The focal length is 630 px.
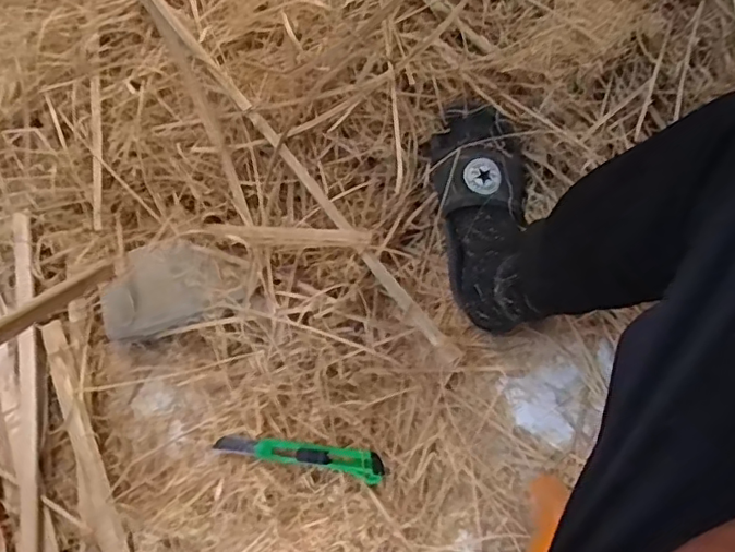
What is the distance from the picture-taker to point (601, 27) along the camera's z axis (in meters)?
0.641

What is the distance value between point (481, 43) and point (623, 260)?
0.356m

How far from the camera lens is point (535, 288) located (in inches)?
24.67

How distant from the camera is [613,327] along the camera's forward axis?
0.739 meters

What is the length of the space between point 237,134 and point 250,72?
0.261 feet

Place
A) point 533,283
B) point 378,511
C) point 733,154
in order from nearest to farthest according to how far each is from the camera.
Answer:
point 733,154 → point 533,283 → point 378,511

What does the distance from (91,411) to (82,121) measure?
35.5 cm

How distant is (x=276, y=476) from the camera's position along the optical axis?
2.350ft

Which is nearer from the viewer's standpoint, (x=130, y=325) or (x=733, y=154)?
(x=733, y=154)

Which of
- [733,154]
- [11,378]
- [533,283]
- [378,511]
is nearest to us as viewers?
[733,154]

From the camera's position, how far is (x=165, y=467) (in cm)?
77.4

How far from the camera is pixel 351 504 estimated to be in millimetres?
722

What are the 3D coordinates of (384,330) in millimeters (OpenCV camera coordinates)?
(22, 66, 778)

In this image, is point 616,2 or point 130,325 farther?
point 130,325

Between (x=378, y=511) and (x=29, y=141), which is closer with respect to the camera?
(x=378, y=511)

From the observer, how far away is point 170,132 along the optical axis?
80.7cm

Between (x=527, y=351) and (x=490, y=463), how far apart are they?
14.0 centimetres

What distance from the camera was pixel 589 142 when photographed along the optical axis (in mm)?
694

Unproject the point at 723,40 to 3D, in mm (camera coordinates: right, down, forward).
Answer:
(411, -272, 692)

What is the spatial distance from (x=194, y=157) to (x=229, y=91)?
92 mm

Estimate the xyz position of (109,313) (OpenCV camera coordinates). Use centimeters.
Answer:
(-30.9, 4.5, 79.1)

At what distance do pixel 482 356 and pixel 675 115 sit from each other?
359 mm

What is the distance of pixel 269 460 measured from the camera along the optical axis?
0.728 meters
